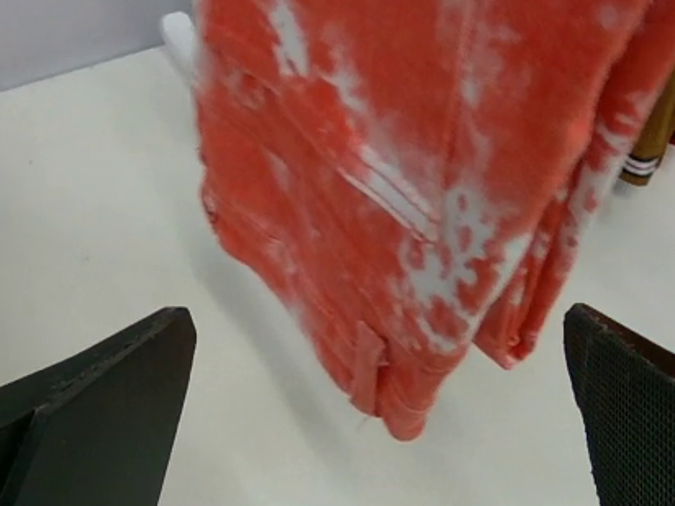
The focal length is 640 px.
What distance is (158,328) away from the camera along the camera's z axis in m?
0.133

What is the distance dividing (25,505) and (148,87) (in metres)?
0.569

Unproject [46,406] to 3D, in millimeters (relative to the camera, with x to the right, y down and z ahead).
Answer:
(-40, 21, 91)

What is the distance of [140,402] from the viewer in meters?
0.121

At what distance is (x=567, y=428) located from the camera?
42.4 centimetres

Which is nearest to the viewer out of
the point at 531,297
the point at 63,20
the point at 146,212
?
the point at 531,297

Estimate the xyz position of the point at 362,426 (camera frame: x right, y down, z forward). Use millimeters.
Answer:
(17, 113, 418)

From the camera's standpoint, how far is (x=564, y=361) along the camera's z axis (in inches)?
17.88

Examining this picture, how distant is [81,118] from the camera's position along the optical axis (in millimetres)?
574

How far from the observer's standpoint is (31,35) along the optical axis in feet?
1.939

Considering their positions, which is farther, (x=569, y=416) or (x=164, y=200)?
(x=164, y=200)

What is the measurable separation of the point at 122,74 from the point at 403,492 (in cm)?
45.7

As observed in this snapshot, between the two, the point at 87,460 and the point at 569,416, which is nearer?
the point at 87,460

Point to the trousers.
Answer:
(443, 108)

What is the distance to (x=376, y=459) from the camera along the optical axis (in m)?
0.406

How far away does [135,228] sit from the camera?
504mm

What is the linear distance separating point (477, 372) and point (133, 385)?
0.360 meters

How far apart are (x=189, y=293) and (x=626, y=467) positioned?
394mm
